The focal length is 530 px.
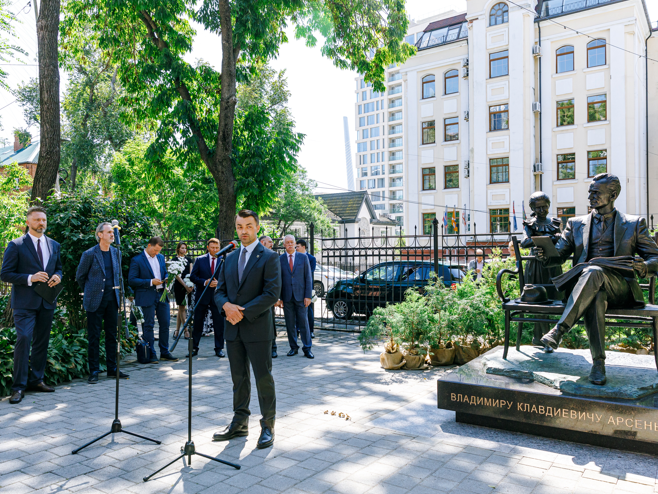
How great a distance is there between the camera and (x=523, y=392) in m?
4.87

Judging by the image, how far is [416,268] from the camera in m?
12.2

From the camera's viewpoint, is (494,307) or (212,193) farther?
(212,193)

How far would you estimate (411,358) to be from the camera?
8056 millimetres

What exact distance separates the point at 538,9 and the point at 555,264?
104ft

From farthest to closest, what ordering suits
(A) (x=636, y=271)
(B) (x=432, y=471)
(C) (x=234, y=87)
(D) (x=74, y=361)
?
(C) (x=234, y=87)
(D) (x=74, y=361)
(A) (x=636, y=271)
(B) (x=432, y=471)

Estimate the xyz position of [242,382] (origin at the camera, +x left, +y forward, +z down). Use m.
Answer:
(0.81, 4.85, 1.26)

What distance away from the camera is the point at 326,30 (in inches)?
597

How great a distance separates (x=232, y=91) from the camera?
13.0m

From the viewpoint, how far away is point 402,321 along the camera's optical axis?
7978 mm

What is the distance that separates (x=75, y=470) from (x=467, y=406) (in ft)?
11.6

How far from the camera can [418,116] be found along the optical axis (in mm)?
35870

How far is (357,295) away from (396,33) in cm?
762

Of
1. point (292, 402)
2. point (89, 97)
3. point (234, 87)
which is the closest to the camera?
point (292, 402)

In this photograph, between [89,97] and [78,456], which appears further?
[89,97]

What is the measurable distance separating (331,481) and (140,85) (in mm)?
13402

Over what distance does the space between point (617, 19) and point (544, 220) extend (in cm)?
2913

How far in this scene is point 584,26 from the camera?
30.2 metres

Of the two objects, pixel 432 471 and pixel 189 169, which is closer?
pixel 432 471

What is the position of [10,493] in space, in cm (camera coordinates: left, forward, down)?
(227, 367, 175)

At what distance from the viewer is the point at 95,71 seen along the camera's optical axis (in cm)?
2868

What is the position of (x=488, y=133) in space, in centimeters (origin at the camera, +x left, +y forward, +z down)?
(-953, 3184, -681)

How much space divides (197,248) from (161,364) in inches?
270
